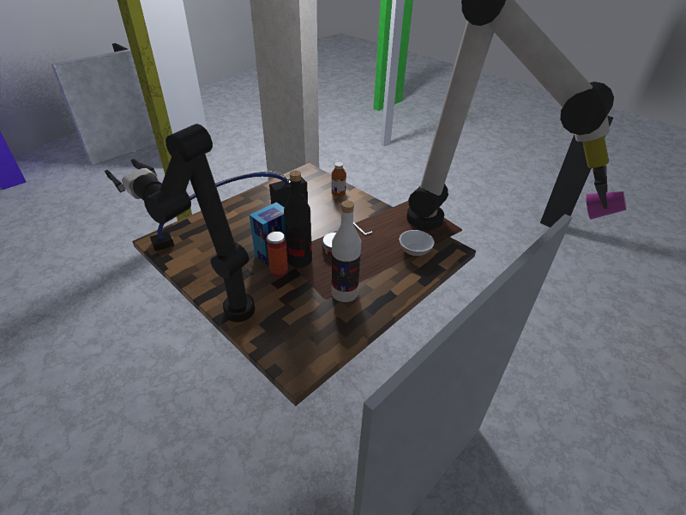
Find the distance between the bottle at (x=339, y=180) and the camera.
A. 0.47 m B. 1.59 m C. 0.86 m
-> B.
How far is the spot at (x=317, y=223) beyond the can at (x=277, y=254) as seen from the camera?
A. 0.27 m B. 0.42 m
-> A.
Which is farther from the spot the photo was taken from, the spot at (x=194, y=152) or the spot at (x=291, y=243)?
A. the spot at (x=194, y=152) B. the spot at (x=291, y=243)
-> B.
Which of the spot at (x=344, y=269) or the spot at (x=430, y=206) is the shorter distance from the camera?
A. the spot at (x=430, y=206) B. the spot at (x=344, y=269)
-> B.
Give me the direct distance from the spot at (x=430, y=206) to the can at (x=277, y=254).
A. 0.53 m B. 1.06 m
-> A.
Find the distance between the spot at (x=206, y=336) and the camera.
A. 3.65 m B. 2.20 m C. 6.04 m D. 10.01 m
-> B.
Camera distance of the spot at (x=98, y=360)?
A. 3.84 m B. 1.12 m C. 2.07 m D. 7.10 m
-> C.
